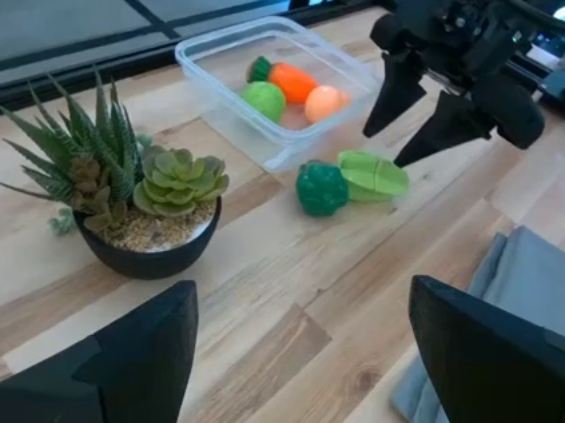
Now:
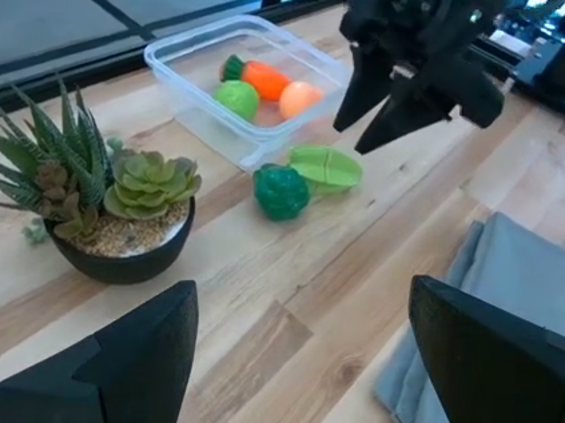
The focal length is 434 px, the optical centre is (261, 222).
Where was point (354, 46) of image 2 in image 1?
[386, 53]
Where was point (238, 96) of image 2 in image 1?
[265, 97]
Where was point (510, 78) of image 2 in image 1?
[539, 90]
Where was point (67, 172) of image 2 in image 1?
[100, 166]
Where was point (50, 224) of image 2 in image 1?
[79, 216]
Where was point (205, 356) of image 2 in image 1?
[224, 355]
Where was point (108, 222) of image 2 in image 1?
[136, 217]
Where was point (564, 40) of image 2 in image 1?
out of view
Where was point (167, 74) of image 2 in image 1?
[196, 72]
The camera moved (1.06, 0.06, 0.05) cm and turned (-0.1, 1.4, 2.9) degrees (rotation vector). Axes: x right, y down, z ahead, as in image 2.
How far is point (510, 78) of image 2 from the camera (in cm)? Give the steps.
Same point in image 1: (539, 90)
Lens distortion: small
Corrected for the turn = (539, 90) rotated by (0.1, -1.4, -2.9) degrees = (518, 78)
Disparity in x = 518 - 510 = 8 px, too small to triangulate
Depth by eye ≈ 64.5 cm
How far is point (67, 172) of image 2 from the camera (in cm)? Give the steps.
Same point in image 1: (100, 166)
Lens distortion: small
Corrected for the turn = (100, 166) rotated by (0.1, -1.4, -2.9) degrees = (85, 173)
Disparity in x = 85 - 67 = 18 px
Pixels from centre = 85 - 261 = -176 px
Depth = (focal length × move right - pixels from centre × move ahead) / disparity = (434 × 1.06 - (-176) × 0.05) / 18 = (460.04 - (-8.8)) / 18 = 468.84 / 18 = 26.0 cm
